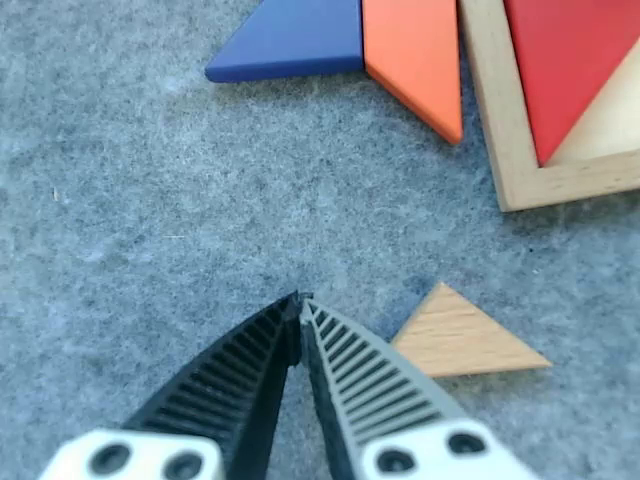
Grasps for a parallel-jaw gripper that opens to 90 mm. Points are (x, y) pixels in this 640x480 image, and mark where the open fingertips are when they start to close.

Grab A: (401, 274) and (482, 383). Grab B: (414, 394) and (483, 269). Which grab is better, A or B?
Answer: B

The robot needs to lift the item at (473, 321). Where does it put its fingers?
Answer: [[368, 371], [548, 296]]

